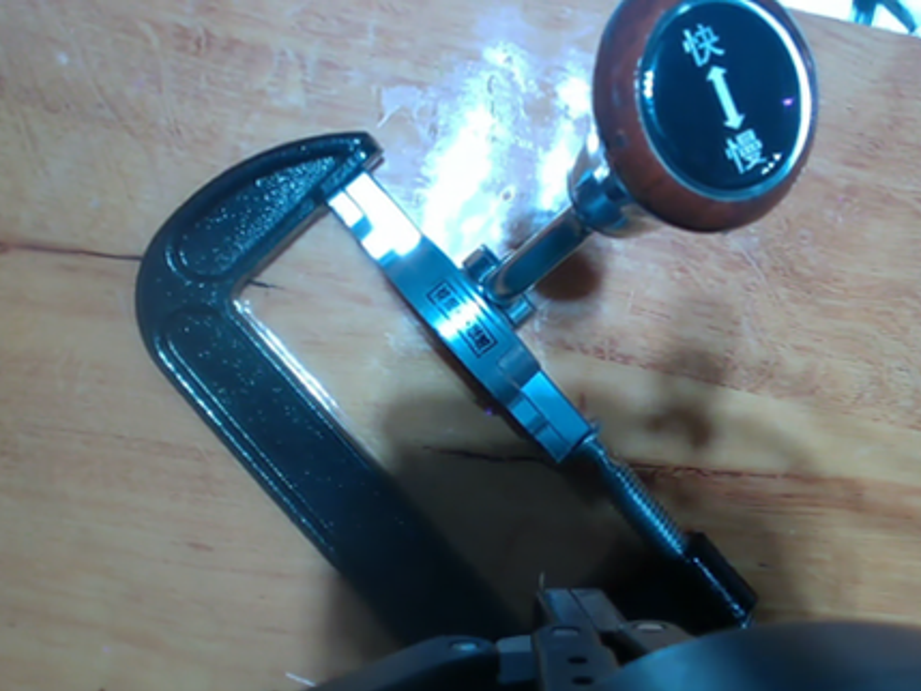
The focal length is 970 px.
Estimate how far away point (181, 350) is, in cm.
43.5
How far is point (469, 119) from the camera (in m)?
0.432
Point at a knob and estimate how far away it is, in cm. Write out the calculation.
Location: (705, 78)
Opposite edges: (595, 115), (814, 115)
Size in pixels = 814 - 595 = 219 px
True size ≈ 3.9 cm
Depth = focal length * true size / size in pixels = 970 * 3.9 / 219 = 17.3 cm
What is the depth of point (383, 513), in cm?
44.0
